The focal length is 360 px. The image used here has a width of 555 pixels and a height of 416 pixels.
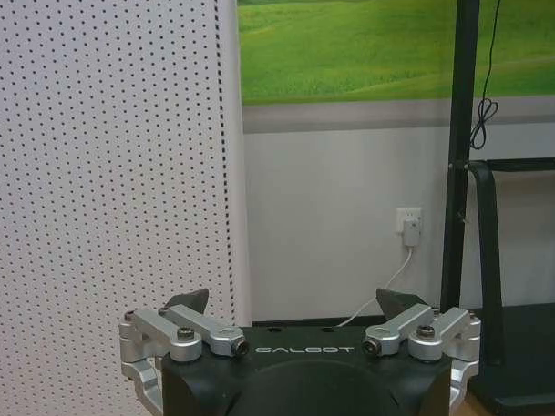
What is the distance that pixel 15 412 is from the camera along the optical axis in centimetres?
66.3

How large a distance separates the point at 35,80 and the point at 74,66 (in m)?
0.07

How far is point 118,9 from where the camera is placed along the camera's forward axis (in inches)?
21.94

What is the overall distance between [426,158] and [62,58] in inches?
39.76

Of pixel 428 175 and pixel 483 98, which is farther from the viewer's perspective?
pixel 428 175

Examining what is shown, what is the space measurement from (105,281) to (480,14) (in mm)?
1246

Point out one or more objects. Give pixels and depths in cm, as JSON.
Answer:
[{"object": "wall socket", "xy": [402, 214], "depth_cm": 117.9}]

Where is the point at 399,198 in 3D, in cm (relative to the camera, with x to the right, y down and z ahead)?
(39.7, -2.9, 117.4)

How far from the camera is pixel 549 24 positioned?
1.10 m

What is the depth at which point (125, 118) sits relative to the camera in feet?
1.92

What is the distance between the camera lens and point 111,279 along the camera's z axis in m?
0.63

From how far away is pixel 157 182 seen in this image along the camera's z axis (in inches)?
23.80

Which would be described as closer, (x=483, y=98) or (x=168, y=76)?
(x=168, y=76)

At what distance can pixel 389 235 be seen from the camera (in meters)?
1.19

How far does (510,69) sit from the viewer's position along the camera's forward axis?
3.665 feet

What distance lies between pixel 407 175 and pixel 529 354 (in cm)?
59.6

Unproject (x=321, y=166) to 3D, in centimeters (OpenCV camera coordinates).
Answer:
(13.8, -13.2, 114.5)

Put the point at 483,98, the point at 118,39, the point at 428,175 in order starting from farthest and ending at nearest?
the point at 428,175
the point at 483,98
the point at 118,39
